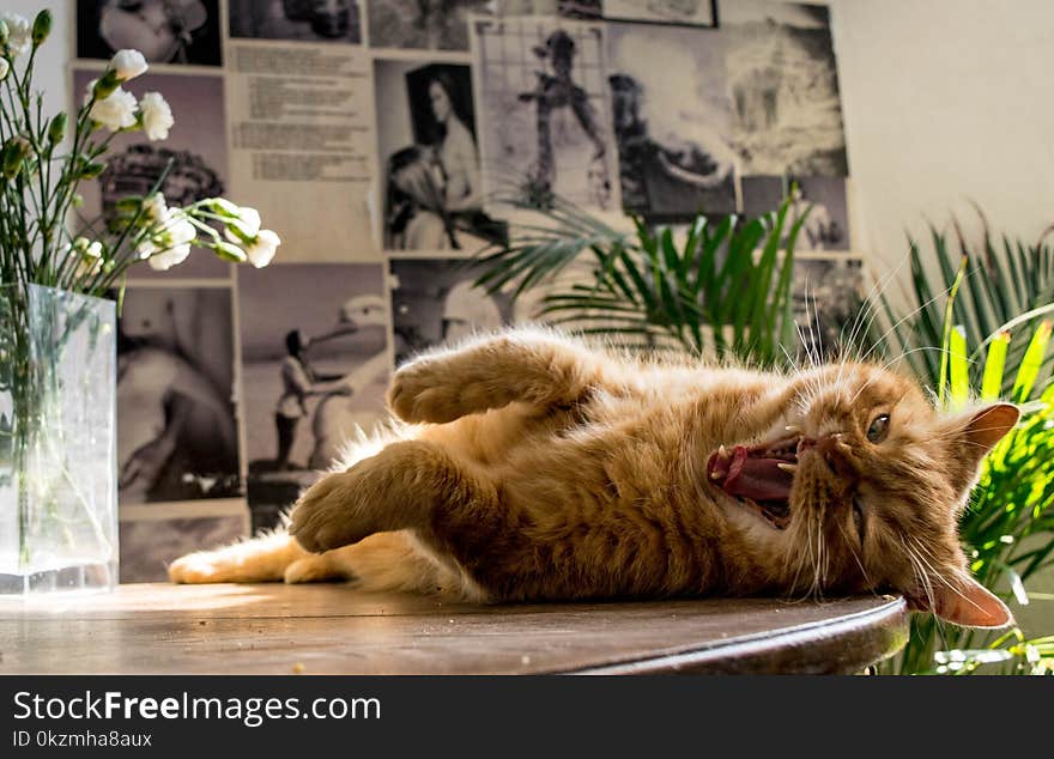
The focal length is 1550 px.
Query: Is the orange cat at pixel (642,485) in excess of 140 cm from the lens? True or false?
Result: false
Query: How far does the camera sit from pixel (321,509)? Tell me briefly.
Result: Roughly 95.5 cm.
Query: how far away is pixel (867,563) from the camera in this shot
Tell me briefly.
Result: 99.0 cm from the camera.
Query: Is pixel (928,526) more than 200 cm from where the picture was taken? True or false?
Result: false
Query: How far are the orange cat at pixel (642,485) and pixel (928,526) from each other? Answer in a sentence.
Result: They're about 18.8 cm apart.
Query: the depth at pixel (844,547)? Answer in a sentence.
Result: It's roughly 98.4 cm from the lens.
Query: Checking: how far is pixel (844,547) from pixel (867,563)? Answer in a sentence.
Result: That's roughly 2.0 cm.
